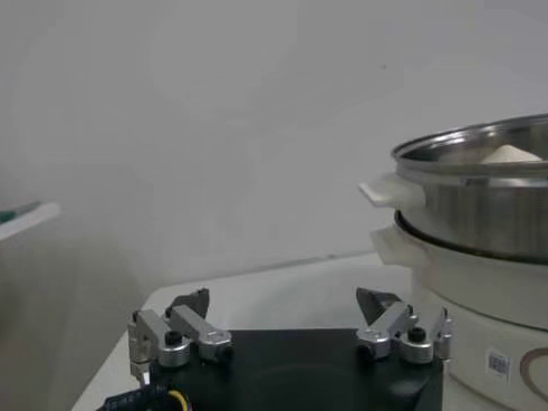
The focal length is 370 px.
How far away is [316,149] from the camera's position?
654 millimetres

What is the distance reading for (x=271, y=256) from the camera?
2.312ft

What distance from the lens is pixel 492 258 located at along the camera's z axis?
0.277 m

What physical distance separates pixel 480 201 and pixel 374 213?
405mm

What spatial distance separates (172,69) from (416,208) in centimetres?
48.4

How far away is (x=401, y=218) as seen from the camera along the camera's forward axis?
1.278ft

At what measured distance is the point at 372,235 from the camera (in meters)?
0.416

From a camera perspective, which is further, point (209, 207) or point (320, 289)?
point (209, 207)

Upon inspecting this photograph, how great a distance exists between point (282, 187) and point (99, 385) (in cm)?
41.5

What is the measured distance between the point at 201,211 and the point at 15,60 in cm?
41.9

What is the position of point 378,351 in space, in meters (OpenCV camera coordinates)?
(0.046, 0.065, 0.163)

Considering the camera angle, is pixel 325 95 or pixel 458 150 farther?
pixel 325 95

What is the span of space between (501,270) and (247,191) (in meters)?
0.461

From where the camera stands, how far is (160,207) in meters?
0.687

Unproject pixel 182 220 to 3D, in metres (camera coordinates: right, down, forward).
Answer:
(-0.174, 0.029, 0.692)

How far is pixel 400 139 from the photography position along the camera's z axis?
645 mm

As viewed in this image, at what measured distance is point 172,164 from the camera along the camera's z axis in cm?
66.8

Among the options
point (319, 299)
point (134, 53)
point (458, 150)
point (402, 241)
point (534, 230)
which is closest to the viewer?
point (534, 230)

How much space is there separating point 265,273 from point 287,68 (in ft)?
1.194

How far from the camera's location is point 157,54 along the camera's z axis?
2.040 feet

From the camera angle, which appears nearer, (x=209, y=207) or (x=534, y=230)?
(x=534, y=230)

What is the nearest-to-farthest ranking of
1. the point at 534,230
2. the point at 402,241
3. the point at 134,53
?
the point at 534,230
the point at 402,241
the point at 134,53

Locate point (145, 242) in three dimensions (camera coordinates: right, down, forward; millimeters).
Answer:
(-250, 73, 706)
